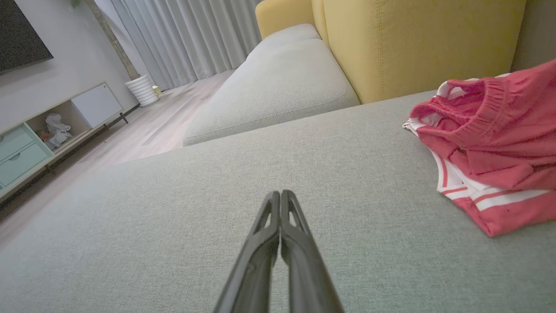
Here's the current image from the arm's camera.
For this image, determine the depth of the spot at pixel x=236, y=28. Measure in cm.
354.3 centimetres
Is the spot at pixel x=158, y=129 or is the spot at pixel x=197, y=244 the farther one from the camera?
the spot at pixel x=158, y=129
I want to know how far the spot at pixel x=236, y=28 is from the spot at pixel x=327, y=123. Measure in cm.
368.5 centimetres
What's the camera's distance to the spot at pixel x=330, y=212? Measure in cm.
23.8 centimetres
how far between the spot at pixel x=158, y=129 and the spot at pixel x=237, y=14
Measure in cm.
225.3 centimetres
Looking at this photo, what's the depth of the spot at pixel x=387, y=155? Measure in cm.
28.9 centimetres
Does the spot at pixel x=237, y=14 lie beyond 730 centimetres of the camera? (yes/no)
no
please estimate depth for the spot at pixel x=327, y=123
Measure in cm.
41.7 centimetres
